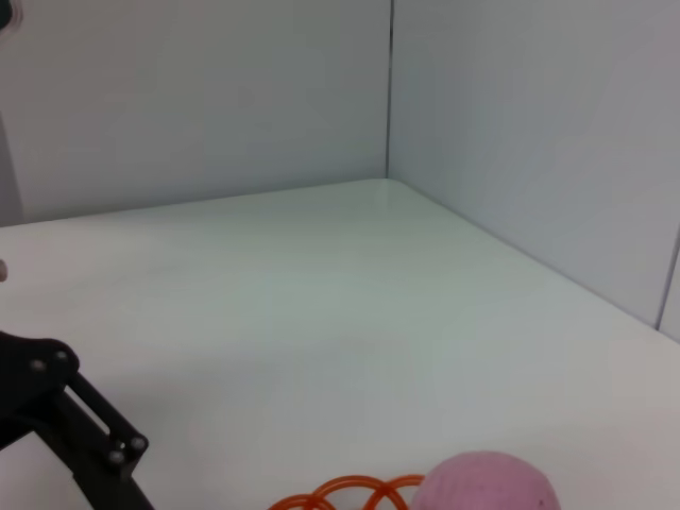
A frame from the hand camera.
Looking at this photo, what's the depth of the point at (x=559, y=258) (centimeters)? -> 55.5 centimeters
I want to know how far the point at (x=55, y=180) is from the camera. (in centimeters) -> 65.3 centimeters
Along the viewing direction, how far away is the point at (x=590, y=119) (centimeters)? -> 49.3 centimeters
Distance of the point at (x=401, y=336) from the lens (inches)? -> 18.3 inches
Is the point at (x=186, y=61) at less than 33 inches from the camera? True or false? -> true
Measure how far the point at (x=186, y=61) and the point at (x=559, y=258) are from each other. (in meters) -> 0.413 meters
